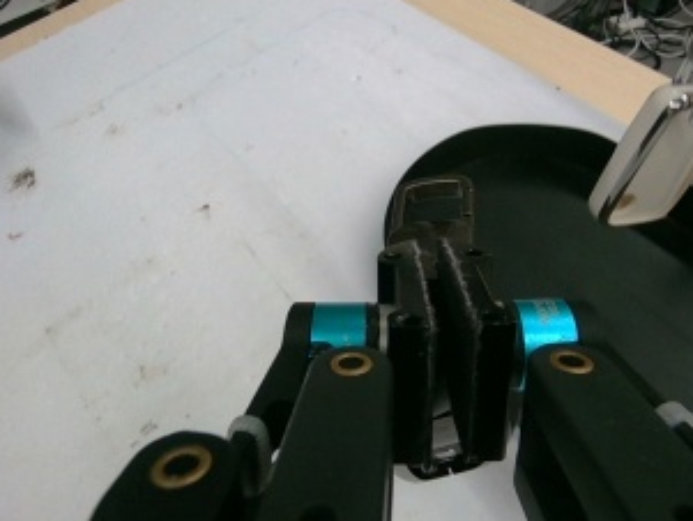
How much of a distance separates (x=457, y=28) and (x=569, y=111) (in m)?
0.148

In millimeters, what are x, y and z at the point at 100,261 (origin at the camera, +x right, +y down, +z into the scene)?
(-158, 1, 330)

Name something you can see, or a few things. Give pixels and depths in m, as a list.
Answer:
- shiny metal tag (659, 155): 0.193 m

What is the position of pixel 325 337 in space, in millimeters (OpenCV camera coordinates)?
(-3, 13, 85)

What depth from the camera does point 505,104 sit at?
1.153ft

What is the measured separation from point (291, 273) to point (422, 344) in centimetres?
22.7

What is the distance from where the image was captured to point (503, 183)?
31.2cm

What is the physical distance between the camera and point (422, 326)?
0.264 feet

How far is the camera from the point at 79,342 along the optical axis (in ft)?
0.980

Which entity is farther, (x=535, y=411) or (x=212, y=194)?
(x=212, y=194)

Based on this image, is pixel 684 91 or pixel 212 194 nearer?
pixel 684 91

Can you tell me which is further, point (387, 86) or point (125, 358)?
point (387, 86)

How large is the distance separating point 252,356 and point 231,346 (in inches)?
0.53

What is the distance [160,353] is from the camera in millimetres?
284

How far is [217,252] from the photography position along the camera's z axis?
1.039 ft

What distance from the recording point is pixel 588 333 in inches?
3.08

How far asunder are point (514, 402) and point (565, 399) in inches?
0.71

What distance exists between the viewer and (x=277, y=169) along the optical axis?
349mm
